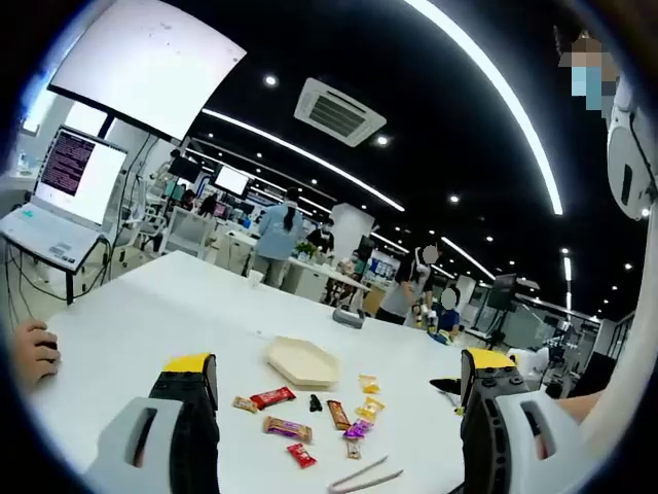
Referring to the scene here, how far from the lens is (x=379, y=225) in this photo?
5.533m

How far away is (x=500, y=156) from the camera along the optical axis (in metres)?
1.783

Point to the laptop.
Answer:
(62, 196)

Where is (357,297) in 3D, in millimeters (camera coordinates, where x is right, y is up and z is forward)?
(445, -935, 4508)

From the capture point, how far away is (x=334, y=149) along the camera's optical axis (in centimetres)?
341.2

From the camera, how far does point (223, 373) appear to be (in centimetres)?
35.5

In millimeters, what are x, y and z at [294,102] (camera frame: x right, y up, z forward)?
(-569, 2065, 2414)

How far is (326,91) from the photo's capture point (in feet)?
5.620

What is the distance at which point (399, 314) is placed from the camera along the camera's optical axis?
1.764m

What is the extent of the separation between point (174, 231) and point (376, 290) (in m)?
4.142

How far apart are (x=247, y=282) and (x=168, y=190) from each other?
3.194m

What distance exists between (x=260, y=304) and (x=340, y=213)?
15.355 ft

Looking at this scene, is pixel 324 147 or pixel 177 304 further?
pixel 324 147

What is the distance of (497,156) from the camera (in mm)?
1821

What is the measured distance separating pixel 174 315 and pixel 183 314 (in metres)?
0.033

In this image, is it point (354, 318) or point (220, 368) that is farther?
point (354, 318)

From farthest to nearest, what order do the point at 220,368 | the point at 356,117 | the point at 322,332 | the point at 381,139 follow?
1. the point at 381,139
2. the point at 356,117
3. the point at 322,332
4. the point at 220,368

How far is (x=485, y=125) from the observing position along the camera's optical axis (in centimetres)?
149.2
